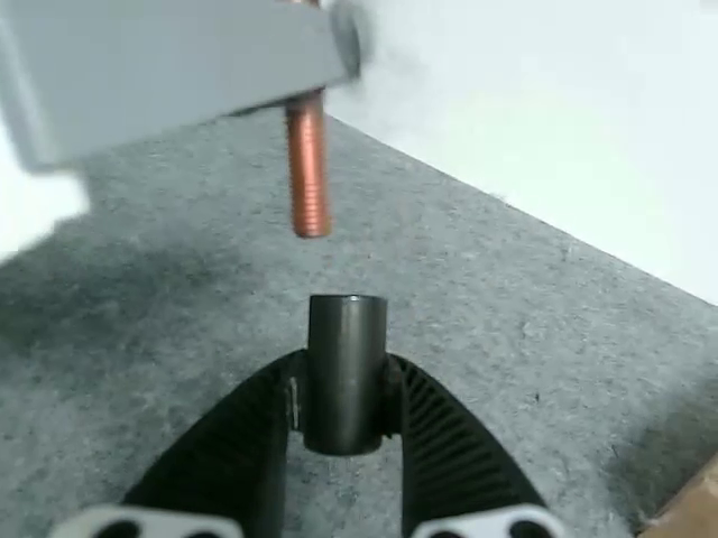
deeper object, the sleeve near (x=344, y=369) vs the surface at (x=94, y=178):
surface at (x=94, y=178)
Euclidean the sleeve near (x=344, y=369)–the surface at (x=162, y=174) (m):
0.33
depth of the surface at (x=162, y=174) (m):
0.40
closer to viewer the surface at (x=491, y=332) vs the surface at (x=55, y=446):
surface at (x=55, y=446)
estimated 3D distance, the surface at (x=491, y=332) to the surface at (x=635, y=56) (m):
0.24
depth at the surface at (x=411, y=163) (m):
0.51
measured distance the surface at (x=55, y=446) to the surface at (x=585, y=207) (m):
0.42
